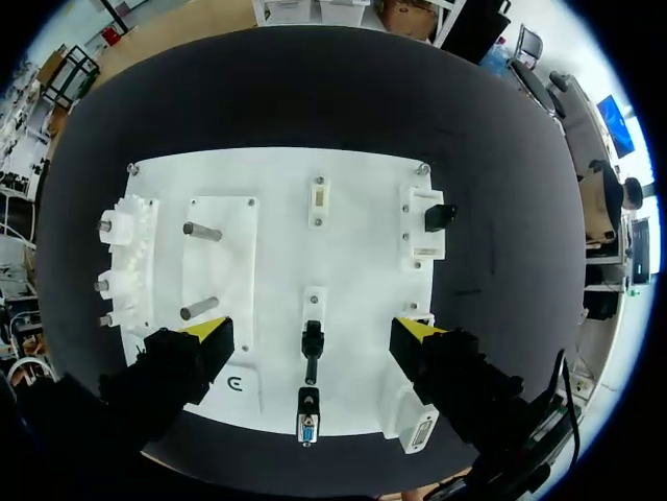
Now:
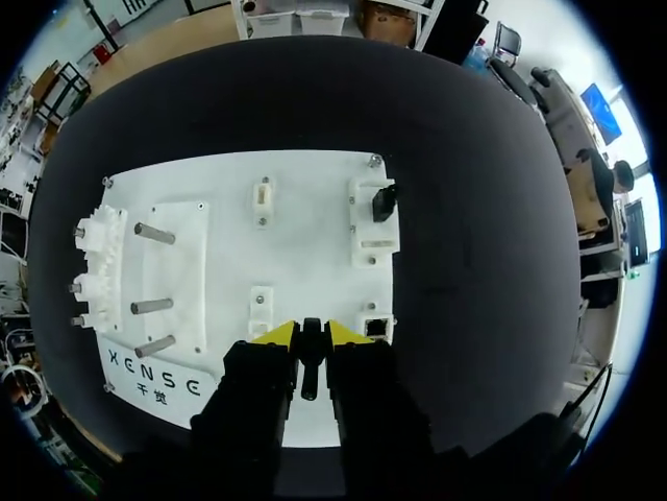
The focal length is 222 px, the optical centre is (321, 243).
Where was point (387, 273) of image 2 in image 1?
[428, 277]
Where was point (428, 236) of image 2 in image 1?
[462, 242]
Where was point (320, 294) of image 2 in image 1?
[369, 294]
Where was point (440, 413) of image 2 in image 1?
hidden
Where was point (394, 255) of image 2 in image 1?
[435, 261]
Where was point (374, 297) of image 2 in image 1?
[416, 298]
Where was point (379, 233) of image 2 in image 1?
[429, 242]
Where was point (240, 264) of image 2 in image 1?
[292, 264]
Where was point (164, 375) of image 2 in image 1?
hidden
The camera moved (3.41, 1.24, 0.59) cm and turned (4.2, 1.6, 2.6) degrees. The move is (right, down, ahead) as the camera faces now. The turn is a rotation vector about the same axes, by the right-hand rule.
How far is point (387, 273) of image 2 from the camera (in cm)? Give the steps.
In image 1: (428, 277)
Lens distortion: too large to triangulate
Depth ~ 15.4 cm
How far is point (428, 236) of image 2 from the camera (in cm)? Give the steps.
In image 1: (462, 242)
Lens distortion: too large to triangulate
Depth ~ 17.0 cm
